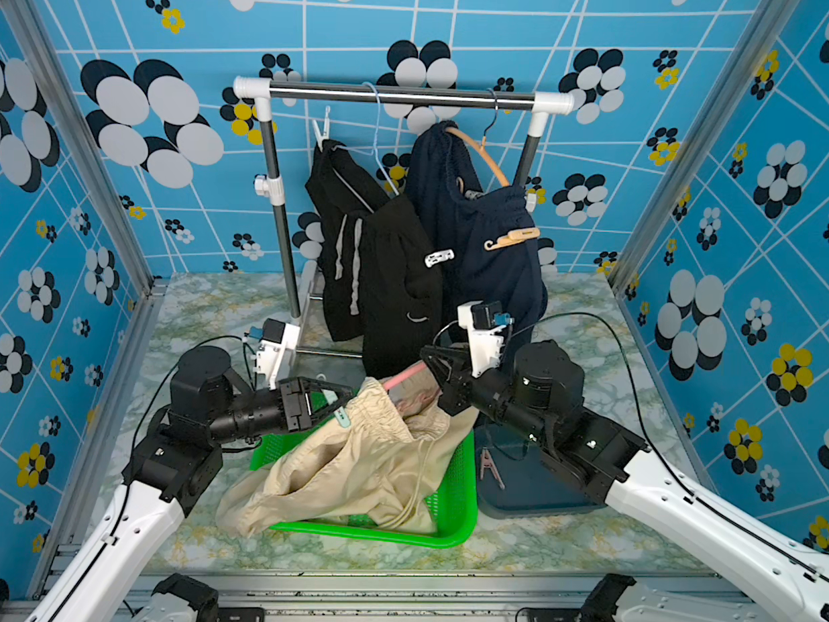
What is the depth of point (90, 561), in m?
0.449
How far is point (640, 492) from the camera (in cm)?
48.4
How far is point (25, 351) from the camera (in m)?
0.830
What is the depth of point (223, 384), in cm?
54.4
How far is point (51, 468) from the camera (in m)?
0.905
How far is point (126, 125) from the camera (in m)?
0.953
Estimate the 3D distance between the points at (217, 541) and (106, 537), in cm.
41.8
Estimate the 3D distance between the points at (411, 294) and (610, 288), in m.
0.721
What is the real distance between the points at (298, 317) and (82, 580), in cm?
70.2
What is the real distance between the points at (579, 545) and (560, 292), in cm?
59.9
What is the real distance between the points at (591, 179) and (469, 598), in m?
0.853
